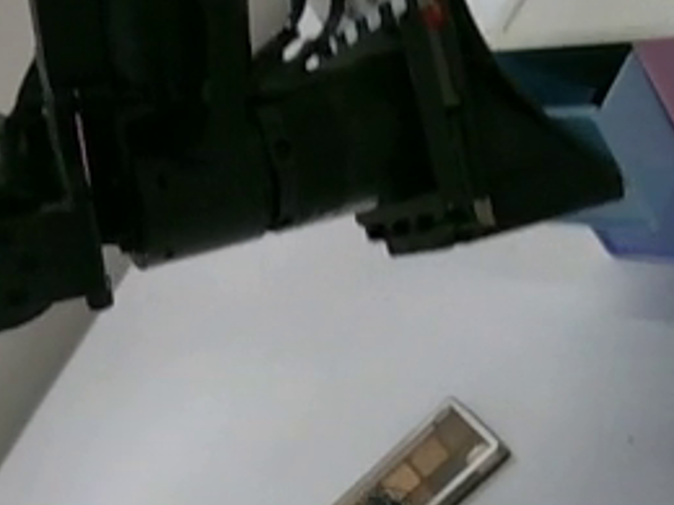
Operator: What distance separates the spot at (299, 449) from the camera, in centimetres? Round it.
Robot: It's 62 cm away.
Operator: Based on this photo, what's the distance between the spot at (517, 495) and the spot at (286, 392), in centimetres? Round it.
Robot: roughly 19 cm
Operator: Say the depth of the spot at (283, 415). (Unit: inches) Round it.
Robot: Approximately 26 in.
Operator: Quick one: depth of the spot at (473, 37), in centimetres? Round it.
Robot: I'd say 39 cm.
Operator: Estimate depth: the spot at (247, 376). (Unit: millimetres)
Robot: Its depth is about 697 mm.
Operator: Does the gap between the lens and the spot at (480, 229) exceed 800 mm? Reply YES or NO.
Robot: NO.
